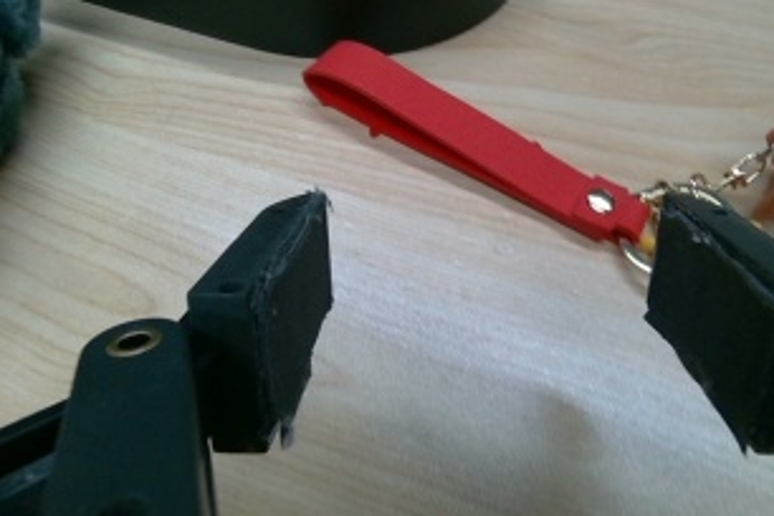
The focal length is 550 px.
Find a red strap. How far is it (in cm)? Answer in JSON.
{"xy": [360, 82], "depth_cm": 16.0}
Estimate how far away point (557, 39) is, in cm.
20.2
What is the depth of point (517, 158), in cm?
15.5
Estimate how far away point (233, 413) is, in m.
0.069
